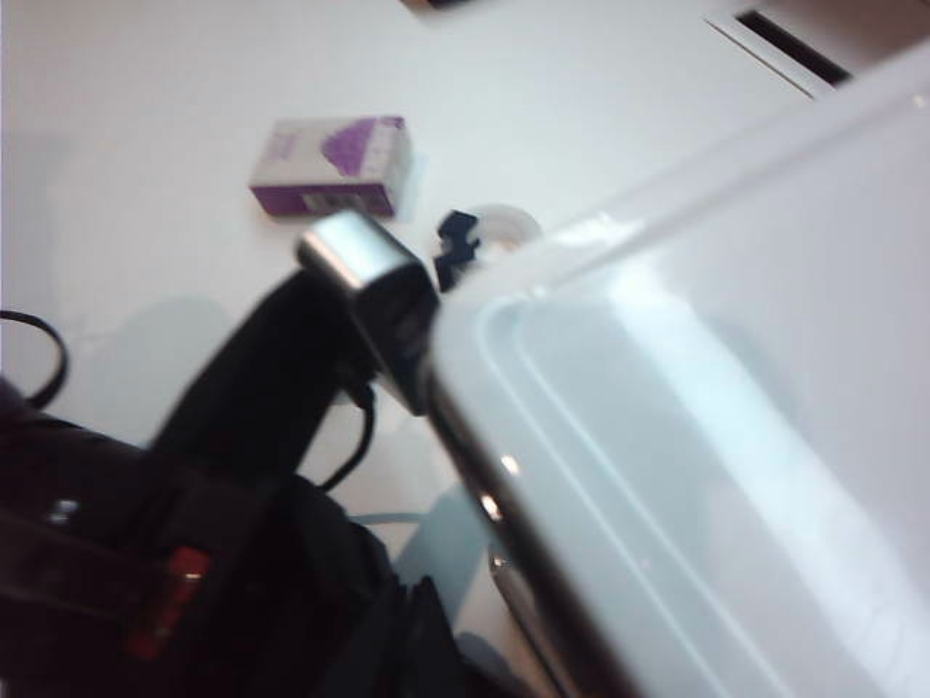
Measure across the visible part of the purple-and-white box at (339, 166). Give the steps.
Real size: about 8.1 cm
Edges: (256, 166), (409, 166)
Apparent size = 409 - 256 = 153 px
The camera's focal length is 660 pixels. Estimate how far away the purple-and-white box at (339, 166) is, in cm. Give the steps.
Distance = focal length * real size / apparent size = 660 * 8.1 / 153 = 34.9 cm
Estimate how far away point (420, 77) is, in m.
0.428
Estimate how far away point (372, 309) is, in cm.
16.3
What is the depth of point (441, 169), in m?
0.373
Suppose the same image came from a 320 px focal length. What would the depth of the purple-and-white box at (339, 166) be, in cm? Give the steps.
Distance = focal length * real size / apparent size = 320 * 8.1 / 153 = 16.9 cm
